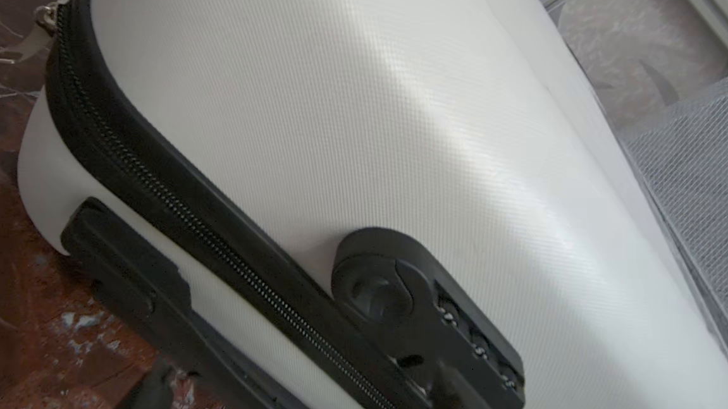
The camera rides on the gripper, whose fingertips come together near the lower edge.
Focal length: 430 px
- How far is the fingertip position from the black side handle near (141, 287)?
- 9.0 cm in a straight line.
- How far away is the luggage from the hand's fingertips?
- 5.6 cm from the fingertips.
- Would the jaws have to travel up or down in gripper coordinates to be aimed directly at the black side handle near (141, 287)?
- The gripper should go down.
